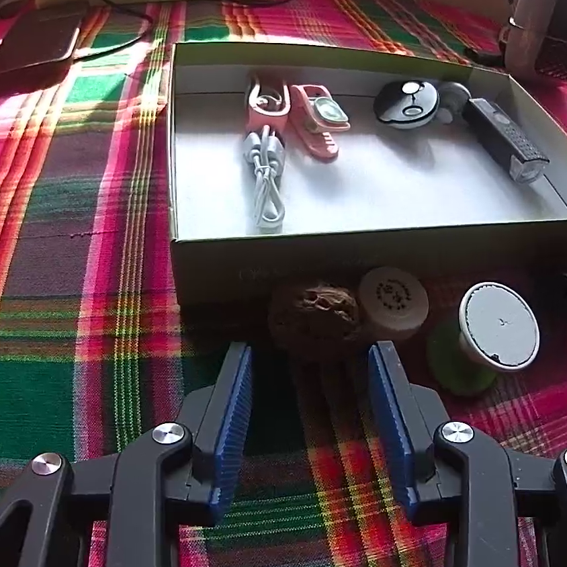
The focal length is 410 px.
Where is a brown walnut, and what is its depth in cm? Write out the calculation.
Pixel: (315, 320)
Opposite edges: (268, 327), (361, 317)
Size in the image = sqrt((361 - 268)^2 + (327 - 317)^2) = 94 px
Physical size: about 3.0 cm
Distance from the camera = focal length * physical size / size in the image = 410 * 3.0 / 94 = 13.1 cm
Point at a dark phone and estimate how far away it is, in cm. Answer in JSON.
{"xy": [31, 51], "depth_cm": 22.5}
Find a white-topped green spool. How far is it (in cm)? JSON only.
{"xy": [498, 333], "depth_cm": 12.5}
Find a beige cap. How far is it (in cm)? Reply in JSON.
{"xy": [394, 303], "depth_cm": 14.0}
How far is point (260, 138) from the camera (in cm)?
20.4
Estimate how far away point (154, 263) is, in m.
0.15
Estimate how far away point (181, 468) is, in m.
0.07
